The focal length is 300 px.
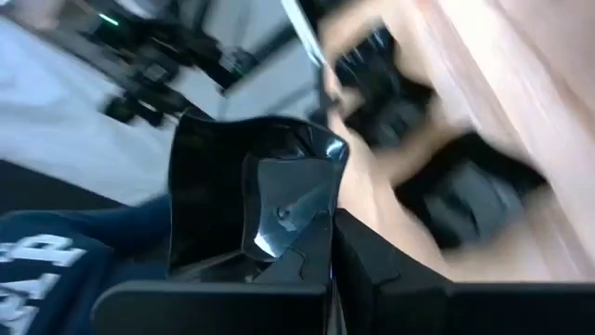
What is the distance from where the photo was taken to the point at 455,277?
23.1cm

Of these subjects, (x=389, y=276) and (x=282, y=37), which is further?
(x=282, y=37)

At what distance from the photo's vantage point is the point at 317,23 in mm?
592

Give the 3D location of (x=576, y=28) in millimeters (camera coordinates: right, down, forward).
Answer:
(245, -124, 263)

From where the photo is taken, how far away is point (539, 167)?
23.2 centimetres

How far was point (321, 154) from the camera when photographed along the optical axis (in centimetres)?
13.0

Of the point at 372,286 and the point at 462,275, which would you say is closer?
the point at 372,286

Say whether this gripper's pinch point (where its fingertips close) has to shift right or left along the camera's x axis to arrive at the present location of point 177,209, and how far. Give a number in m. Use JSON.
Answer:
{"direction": "left", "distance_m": 0.068}

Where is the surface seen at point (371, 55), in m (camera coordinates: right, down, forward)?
(0.093, -0.146, 0.387)

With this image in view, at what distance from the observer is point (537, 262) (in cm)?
20.4

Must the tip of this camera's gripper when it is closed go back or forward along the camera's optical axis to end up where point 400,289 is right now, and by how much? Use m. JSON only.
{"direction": "back", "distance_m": 0.056}

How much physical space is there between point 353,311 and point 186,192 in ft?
0.317

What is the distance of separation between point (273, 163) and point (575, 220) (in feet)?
0.701

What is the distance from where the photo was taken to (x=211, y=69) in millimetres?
682

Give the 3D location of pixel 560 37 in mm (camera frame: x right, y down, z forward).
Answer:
(235, -118, 268)

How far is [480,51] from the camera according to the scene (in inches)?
12.42

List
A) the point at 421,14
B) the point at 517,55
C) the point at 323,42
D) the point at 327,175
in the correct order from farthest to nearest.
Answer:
the point at 323,42 → the point at 421,14 → the point at 517,55 → the point at 327,175

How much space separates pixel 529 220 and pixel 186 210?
237 millimetres

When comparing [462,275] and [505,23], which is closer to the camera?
[462,275]

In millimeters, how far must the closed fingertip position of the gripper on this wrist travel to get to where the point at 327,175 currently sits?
24

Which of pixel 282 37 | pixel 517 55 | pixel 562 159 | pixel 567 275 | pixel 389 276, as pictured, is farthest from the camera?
pixel 282 37

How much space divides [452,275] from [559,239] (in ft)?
0.244

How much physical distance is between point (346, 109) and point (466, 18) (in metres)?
0.174

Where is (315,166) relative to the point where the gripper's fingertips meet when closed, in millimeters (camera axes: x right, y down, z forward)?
(-4, -20, 21)

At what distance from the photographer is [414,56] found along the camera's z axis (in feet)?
1.232

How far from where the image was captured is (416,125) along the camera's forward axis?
1.028 ft

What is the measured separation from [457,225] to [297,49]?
48.3 centimetres
